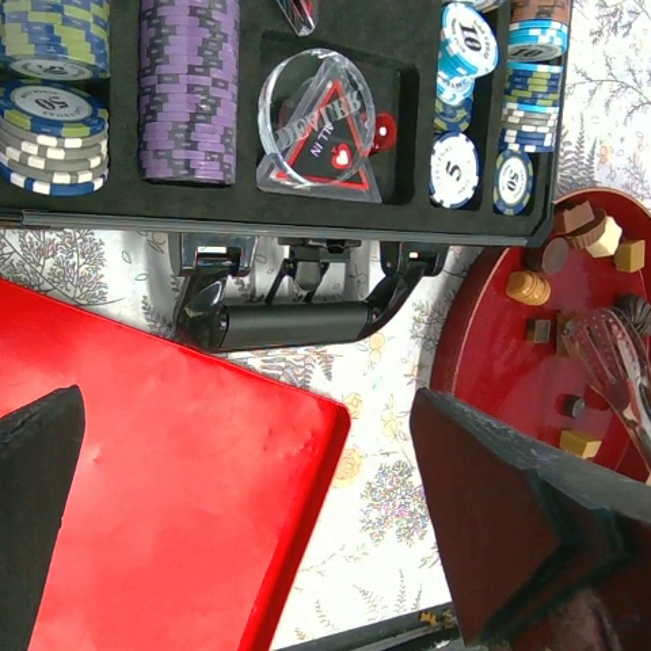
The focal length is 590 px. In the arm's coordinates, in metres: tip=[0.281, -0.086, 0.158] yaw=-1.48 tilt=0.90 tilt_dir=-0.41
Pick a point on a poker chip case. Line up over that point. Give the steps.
Poker chip case: pixel (383, 33)
Going straight down, the gripper lands at: (92, 340)
Error right in the picture ~ 0.126 m
Error up in the picture ~ 0.144 m
Picture right, in the arm's axes = (cos(yaw), sin(yaw)) = (cos(-1.48), sin(-1.48)) = (0.091, -0.996)
Picture up, in the arm's axes = (-sin(yaw), cos(yaw)) = (0.996, 0.091)
Move = error right * picture right + error up * picture up = 0.126 * (0.091, -0.996) + 0.144 * (0.996, 0.091) = (0.155, -0.112) m
Goal = tip + move = (0.281, -0.086) + (0.155, -0.112) = (0.436, -0.198) m
Length of the move = sqrt(0.155**2 + (-0.112)**2) = 0.191 m
Already lined up (within 0.02 m)? 0.191 >= 0.02, so no
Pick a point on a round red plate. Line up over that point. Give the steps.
Round red plate: pixel (506, 373)
Going straight down, the gripper lands at: (92, 340)
Error right in the picture ~ 0.305 m
Error up in the picture ~ -0.045 m
Picture right, in the arm's axes = (cos(yaw), sin(yaw)) = (cos(-1.48), sin(-1.48)) = (0.091, -0.996)
Picture up, in the arm's axes = (-sin(yaw), cos(yaw)) = (0.996, 0.091)
Move = error right * picture right + error up * picture up = 0.305 * (0.091, -0.996) + (-0.045) * (0.996, 0.091) = (-0.017, -0.308) m
Goal = tip + move = (0.281, -0.086) + (-0.017, -0.308) = (0.264, -0.394) m
Length of the move = sqrt((-0.017)**2 + (-0.308)**2) = 0.308 m
Already lined up (within 0.02 m)? 0.308 >= 0.02, so no
